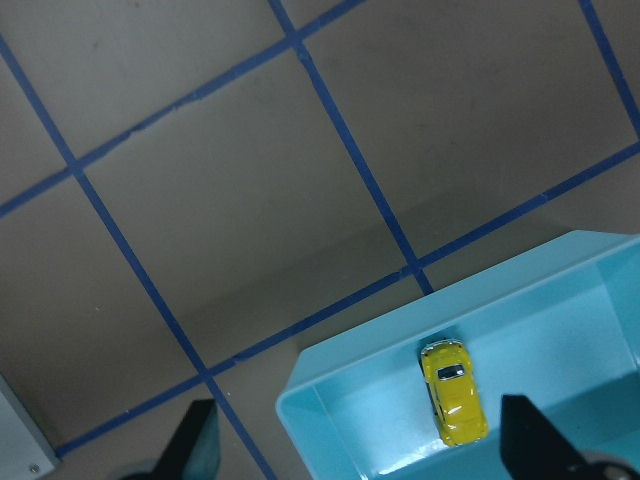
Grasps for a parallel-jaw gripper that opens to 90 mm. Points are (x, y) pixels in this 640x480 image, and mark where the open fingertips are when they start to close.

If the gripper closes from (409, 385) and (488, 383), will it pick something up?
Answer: Yes

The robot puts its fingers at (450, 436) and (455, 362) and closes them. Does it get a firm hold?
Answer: No

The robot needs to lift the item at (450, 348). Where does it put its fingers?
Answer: [[418, 396], [482, 379]]

